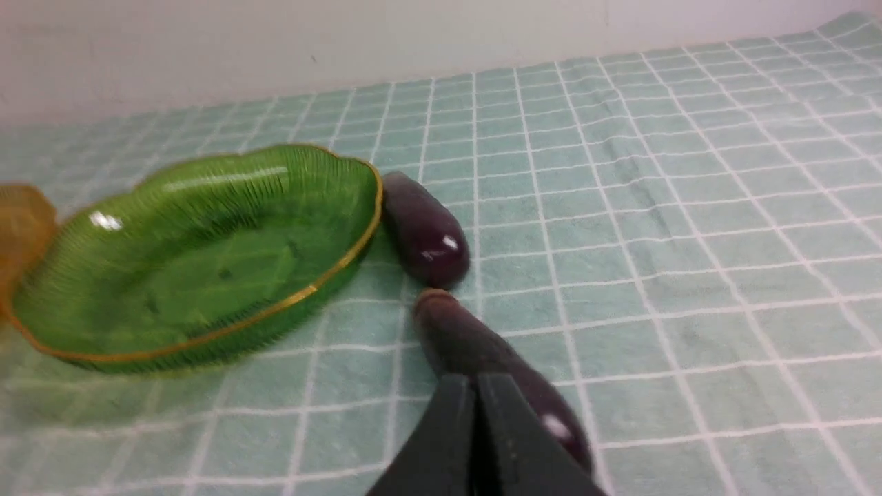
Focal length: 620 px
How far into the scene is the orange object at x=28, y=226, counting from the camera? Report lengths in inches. That's 19.2 inches.
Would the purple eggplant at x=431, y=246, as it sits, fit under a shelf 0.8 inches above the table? No.
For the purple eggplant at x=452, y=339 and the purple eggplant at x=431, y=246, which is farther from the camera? Probably the purple eggplant at x=431, y=246.
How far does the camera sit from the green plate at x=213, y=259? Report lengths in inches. 18.3 inches, roughly.
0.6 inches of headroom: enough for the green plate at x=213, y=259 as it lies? No.
